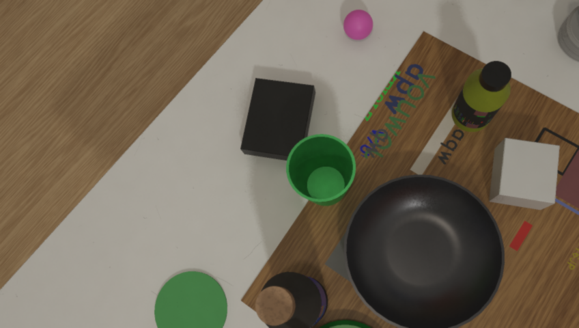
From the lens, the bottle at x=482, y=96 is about 55.7 cm away.
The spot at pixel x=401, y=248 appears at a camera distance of 62.2 cm.
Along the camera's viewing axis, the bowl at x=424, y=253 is 61.7 cm out.
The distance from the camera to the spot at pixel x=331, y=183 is 65.3 cm.
